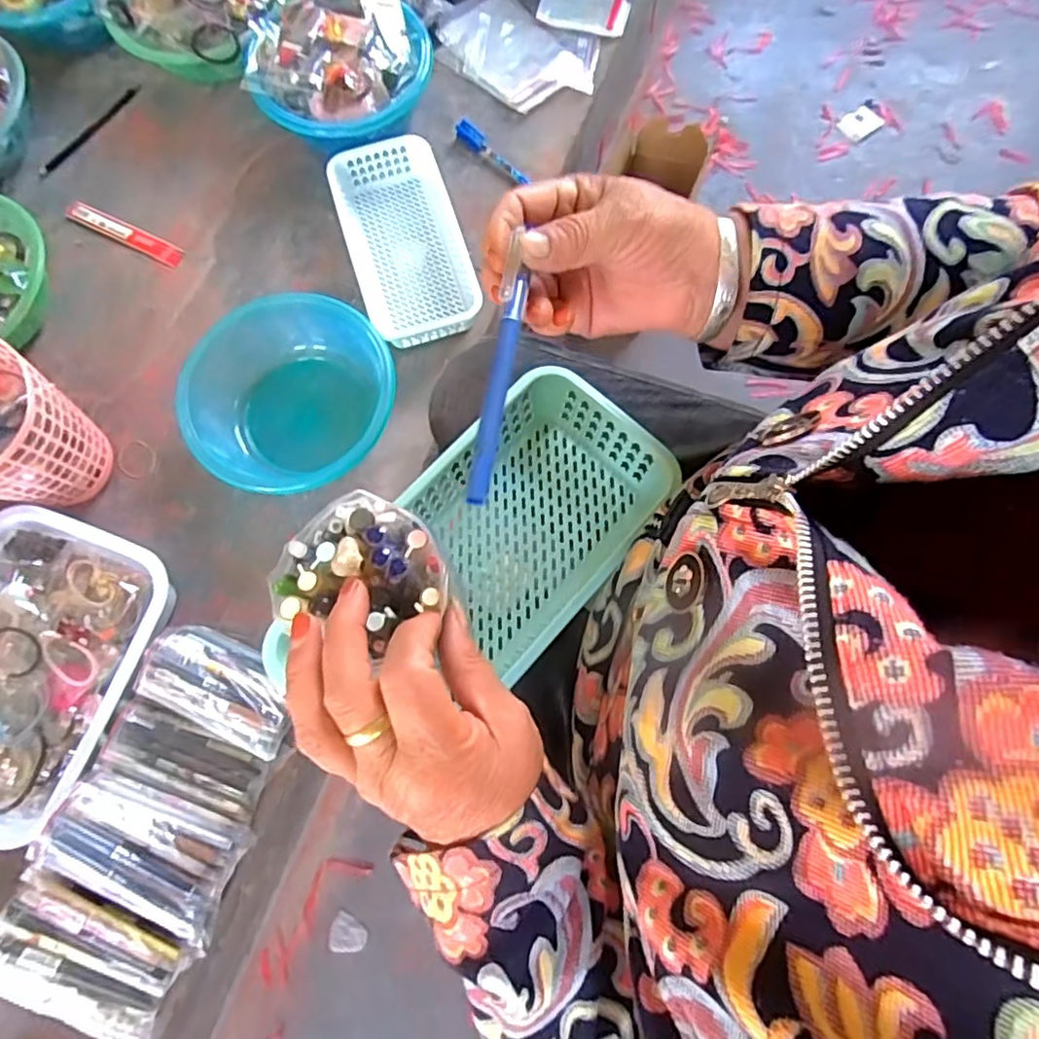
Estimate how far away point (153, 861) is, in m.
0.536
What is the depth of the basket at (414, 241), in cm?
75.2
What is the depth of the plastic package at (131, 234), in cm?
79.1
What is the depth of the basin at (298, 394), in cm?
69.5
